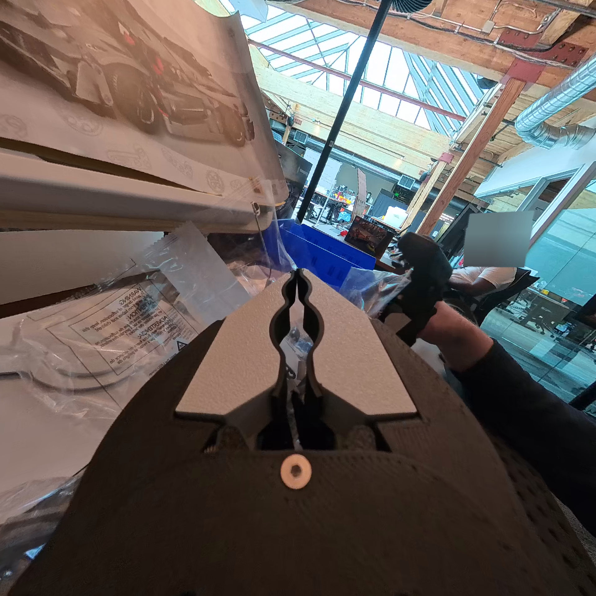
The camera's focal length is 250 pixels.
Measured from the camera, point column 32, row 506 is 0.136m away.
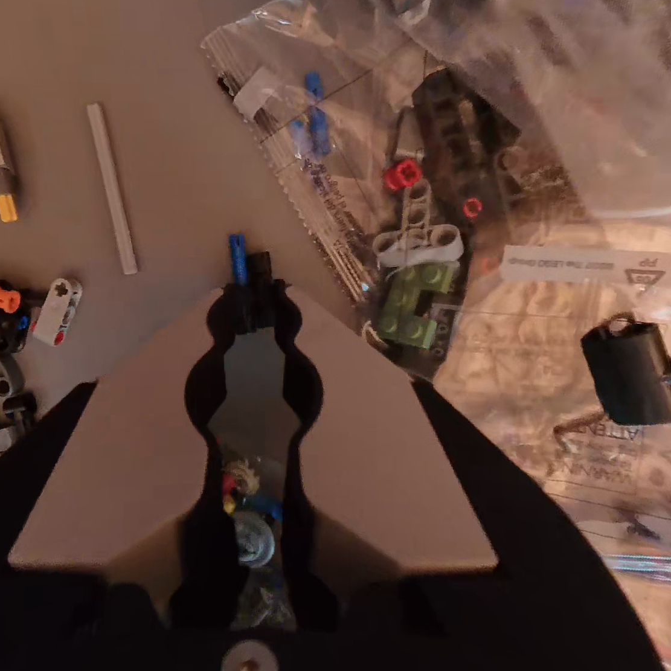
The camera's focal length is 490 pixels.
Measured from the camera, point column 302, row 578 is 0.158m away.
